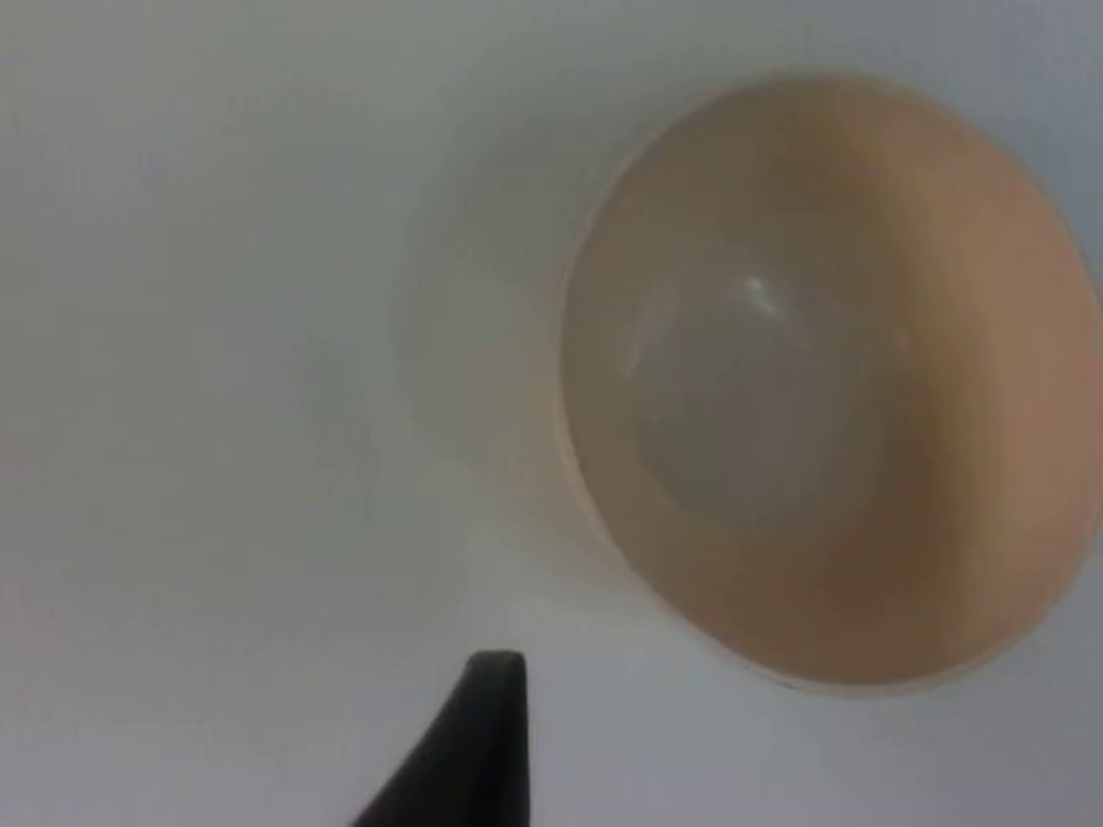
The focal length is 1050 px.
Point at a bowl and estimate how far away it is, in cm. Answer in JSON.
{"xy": [833, 345], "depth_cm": 32.3}
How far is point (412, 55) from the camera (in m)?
0.302
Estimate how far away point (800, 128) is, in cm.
28.0
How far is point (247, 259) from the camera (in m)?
0.281
